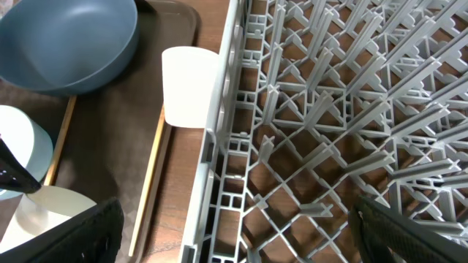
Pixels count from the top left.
Operator: State the lateral offset of the brown serving tray located at <107, 160> with respect to the gripper tips.
Robot: 6.5 inches left.
Operator: Suppose you drive the end effector forward by 11 inches. Would you still come up short of the brown serving tray located at <107, 160>?
Robot: No.
